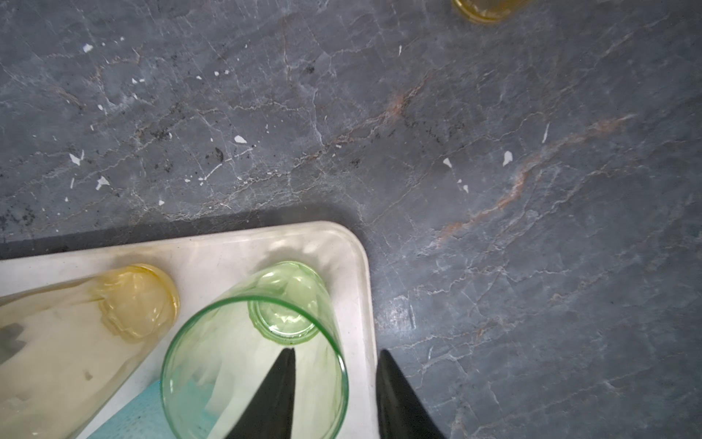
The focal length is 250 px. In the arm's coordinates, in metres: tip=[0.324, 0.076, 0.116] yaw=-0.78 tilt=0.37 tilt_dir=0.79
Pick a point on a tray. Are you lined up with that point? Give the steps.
Tray: at (206, 262)
Spot straight below the gripper: (332, 273)
Error right in the picture ≈ -0.100 m
Error up in the picture ≈ 0.010 m
Picture right, in the arm's axes = (cos(yaw), sin(yaw)) = (cos(-0.78), sin(-0.78)) = (0.711, -0.703)
Picture up, in the arm's axes = (-sin(yaw), cos(yaw)) = (0.703, 0.711)
Move = error right * picture right + error up * picture up = -0.100 * (0.711, -0.703) + 0.010 * (0.703, 0.711) = (-0.064, 0.077) m
Target = tip + move = (0.324, 0.076) + (-0.064, 0.077) = (0.260, 0.153) m
Length of the move = sqrt((-0.064)^2 + 0.077^2) = 0.100 m
Lined up (within 0.02 m)? 0.100 >= 0.02, so no
